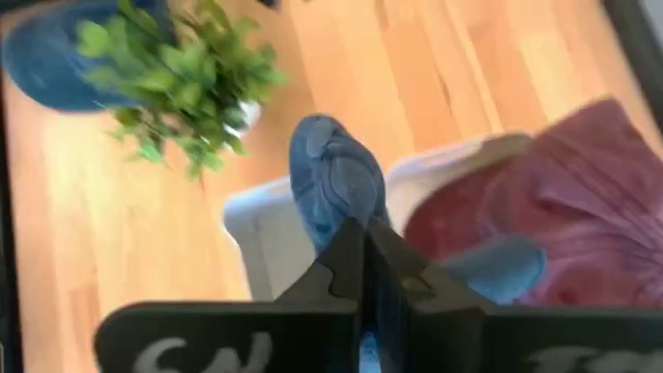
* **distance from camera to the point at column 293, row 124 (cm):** 38
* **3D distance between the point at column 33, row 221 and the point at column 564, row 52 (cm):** 63
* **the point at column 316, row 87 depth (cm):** 38
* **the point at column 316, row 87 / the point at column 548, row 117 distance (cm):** 25
